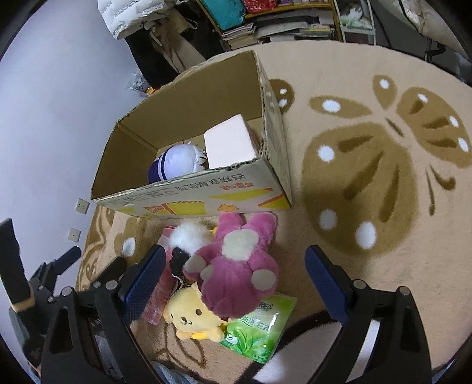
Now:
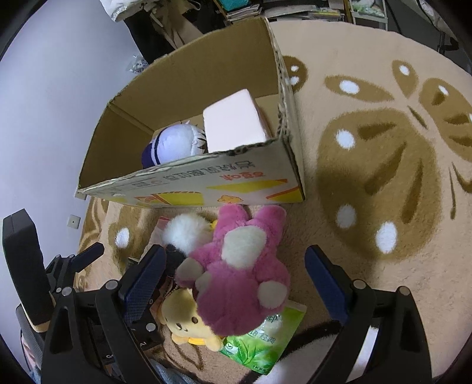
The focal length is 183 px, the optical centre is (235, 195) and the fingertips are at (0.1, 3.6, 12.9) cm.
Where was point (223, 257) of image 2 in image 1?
[223, 253]
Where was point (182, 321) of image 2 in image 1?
[187, 314]
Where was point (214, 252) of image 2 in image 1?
[215, 250]
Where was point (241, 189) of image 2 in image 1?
[237, 197]
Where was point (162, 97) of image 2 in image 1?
[166, 119]
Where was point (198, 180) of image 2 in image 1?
[202, 190]
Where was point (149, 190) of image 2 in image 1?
[160, 200]
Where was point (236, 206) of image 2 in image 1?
[233, 214]
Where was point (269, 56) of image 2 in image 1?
[257, 88]
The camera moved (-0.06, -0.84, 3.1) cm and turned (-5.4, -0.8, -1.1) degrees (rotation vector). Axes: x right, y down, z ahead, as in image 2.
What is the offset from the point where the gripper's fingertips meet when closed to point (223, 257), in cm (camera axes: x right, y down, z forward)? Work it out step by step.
Same point in image 1: (223, 253)
Lens distortion: small
With the camera's turn undone = (223, 253) rotated by (5.4, 0.8, 1.1) degrees = (225, 234)
Parallax in y = 234 - 257 = -23 px
Pixels from centre = 234 - 195 = 39 px
Depth = (focal length × move down - pixels from centre × move ahead) / parallax = (183 × (-0.84) - 39 × 3.1) / (-23) = (-153.72 - 120.9) / (-23) = -274.62 / (-23) = 11.9 cm
Right of the camera = (x - centre x) × depth / focal length = (223 - 235) × 11.9 / 183 = -0.8 cm
Down from the camera = (y - centre y) × depth / focal length = (257 - 195) × 11.9 / 183 = 4.0 cm
Offset = (right, down, depth) - fingertips = (-0.8, 4.0, 11.9) - (0.1, 3.6, 12.9) = (-0.9, 0.4, -1.0) cm
Between the fingers? yes
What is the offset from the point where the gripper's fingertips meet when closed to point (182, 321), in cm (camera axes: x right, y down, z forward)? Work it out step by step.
Same point in image 1: (187, 314)
Lens distortion: too large to triangulate
Depth by eye ≈ 12.8 cm
Right of the camera ≈ -4.7 cm
Down from the camera ≈ 11.0 cm
Offset = (right, down, depth) - fingertips = (-4.7, 11.0, 12.8) - (0.1, 3.6, 12.9) = (-4.8, 7.4, -0.1) cm
Between the fingers? no
